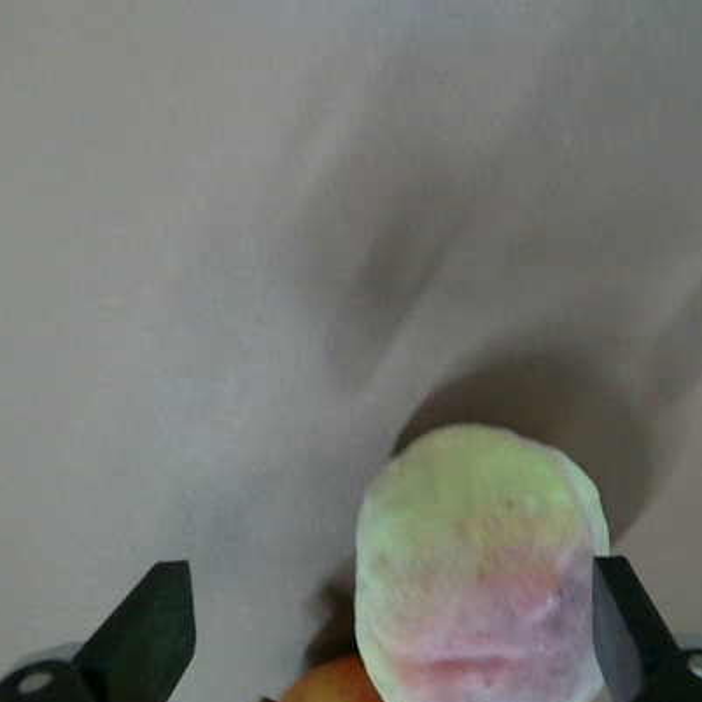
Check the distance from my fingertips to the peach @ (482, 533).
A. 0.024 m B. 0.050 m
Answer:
A. 0.024 m
